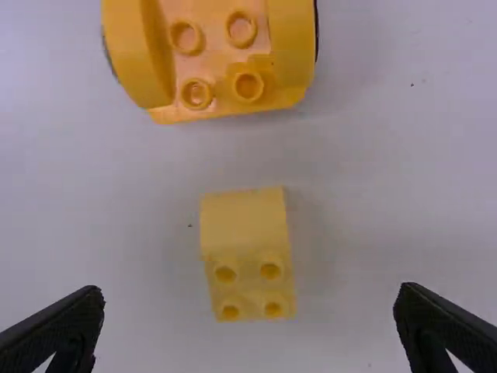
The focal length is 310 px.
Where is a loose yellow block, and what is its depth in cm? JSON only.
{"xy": [246, 252], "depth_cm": 10.9}
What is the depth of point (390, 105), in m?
0.111
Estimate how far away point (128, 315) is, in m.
0.145
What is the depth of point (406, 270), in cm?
13.1
